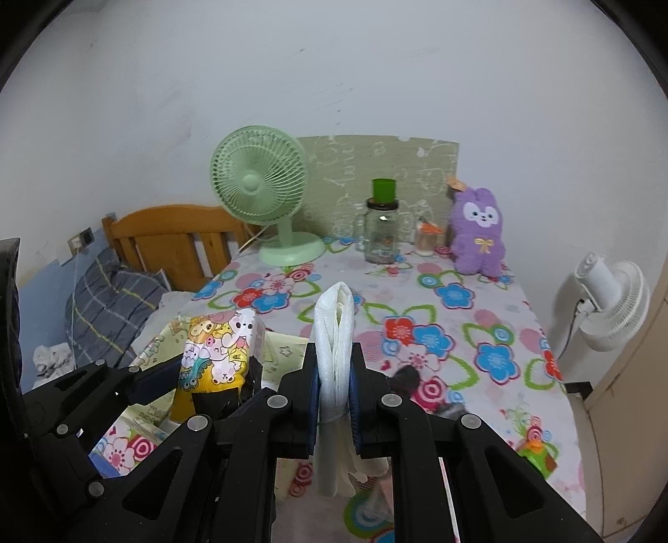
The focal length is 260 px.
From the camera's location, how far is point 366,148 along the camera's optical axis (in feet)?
1.887

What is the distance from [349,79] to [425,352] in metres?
0.623

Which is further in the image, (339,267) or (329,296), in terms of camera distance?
(339,267)

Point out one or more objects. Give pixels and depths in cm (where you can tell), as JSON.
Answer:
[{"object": "table", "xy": [459, 326], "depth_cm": 39.3}, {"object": "white fan", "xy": [610, 305]}, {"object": "pack", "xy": [217, 355], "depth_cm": 13.3}, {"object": "purple plush toy", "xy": [478, 232], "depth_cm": 49.7}, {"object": "small jar", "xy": [426, 240], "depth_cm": 58.3}, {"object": "folded white napkin", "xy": [334, 364], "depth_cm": 9.9}]

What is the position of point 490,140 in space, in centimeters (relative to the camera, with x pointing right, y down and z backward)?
(39.2, -36.0, -47.3)

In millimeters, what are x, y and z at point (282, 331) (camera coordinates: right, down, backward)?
(-82, 73, -414)

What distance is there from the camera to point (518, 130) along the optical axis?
16.84 inches

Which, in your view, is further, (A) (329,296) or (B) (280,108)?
(B) (280,108)

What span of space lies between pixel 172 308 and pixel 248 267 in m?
0.262

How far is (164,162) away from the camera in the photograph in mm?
706

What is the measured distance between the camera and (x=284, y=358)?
0.273 meters

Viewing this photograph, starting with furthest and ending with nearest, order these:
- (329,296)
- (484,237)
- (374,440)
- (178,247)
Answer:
1. (178,247)
2. (484,237)
3. (329,296)
4. (374,440)

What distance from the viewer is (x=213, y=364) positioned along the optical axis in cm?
13.0

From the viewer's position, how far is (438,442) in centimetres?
6.4

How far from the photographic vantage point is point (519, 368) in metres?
0.301

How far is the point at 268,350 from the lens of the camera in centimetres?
27.4

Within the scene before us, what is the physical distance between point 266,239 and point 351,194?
0.854 feet

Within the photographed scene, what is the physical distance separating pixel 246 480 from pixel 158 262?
1173 millimetres
